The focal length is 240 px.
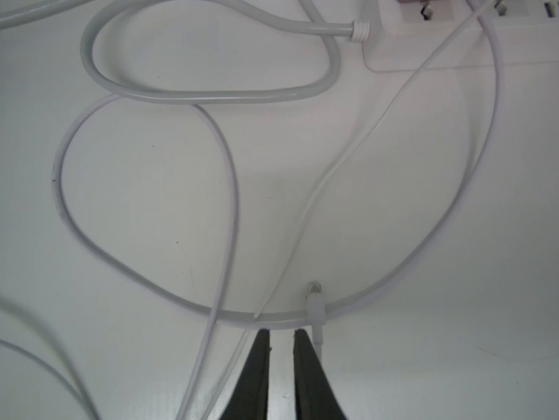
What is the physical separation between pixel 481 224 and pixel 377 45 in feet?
0.454

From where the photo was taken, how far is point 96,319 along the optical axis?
15.5 cm

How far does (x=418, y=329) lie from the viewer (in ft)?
0.493

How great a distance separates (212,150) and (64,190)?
0.359 feet

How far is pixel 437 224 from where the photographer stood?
162 millimetres

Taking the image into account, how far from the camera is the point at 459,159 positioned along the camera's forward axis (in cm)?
17.0

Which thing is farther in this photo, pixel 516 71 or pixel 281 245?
pixel 516 71

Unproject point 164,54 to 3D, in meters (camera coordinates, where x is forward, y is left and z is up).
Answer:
(0.189, 0.093, 0.117)

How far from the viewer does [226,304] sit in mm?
155

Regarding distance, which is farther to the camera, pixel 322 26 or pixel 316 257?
pixel 322 26

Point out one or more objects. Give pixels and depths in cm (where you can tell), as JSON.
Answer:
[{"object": "thicker grey cord", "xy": [191, 97]}, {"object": "white power strip", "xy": [525, 45], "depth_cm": 16.7}]

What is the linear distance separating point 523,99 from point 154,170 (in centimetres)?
28.3

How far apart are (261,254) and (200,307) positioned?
51 millimetres

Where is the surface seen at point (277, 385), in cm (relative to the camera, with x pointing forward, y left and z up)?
(14.5, 0.1, -10.1)

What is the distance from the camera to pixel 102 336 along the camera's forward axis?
15.3cm

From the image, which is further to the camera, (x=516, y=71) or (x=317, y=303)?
(x=516, y=71)

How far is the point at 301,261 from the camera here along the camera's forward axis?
0.159 meters

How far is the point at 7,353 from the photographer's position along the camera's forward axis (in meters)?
0.152
